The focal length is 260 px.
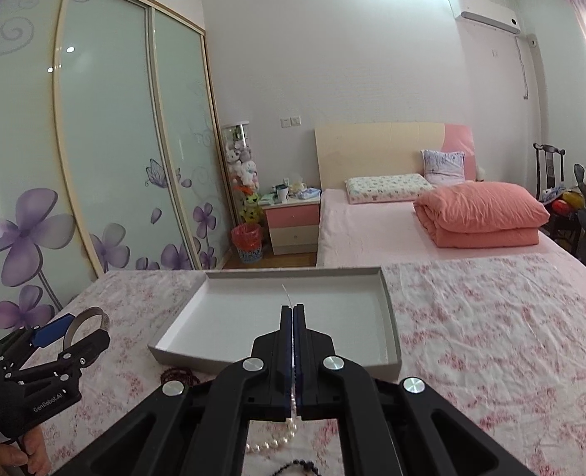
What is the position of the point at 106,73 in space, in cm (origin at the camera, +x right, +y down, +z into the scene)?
(-99.3, -89.5, 88.4)

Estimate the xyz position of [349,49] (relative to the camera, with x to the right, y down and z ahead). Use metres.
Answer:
(0.493, -1.666, 1.787)

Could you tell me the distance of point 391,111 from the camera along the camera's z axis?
1.958 metres

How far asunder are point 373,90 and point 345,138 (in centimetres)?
52.9

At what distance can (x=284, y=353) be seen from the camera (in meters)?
0.086

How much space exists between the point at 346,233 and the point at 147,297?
3.629ft

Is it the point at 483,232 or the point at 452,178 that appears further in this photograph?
the point at 452,178

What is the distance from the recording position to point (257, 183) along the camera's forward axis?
2.297 meters

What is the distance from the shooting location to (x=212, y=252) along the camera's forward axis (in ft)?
6.739

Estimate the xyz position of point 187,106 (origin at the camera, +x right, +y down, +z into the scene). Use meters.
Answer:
(-0.824, -1.049, 1.721)

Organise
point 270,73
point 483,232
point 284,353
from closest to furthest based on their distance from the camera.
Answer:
1. point 284,353
2. point 483,232
3. point 270,73

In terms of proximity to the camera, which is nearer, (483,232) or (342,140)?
(483,232)

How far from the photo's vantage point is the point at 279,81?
1.995 m

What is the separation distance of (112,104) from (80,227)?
0.702 m

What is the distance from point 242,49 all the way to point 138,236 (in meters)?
1.903

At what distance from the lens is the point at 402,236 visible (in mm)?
1266

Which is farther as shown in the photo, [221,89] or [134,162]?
[221,89]

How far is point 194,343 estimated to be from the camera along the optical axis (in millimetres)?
342

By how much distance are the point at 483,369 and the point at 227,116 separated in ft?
8.186

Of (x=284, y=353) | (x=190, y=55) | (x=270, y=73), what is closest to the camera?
(x=284, y=353)

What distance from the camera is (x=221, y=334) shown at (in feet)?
1.169

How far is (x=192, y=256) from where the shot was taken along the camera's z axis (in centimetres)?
174.5

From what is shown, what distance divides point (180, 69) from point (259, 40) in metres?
0.798
